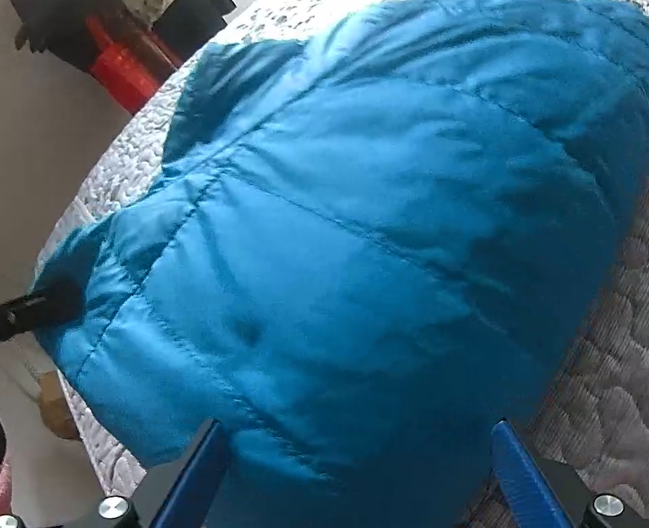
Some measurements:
- Check whether the distance from the camera to the surface at (45, 318) is below 37 cm. Answer yes or no.
- yes
- Check whether the distance from the camera to the surface at (619, 116) is below 5 cm. Answer yes or no.
- no
- Check whether the distance from the camera to the surface at (77, 159) is below 68 cm. Answer yes or no.
- no
- Check whether the distance from the camera to the surface at (464, 483) is below 16 cm. Answer yes or no.
- yes
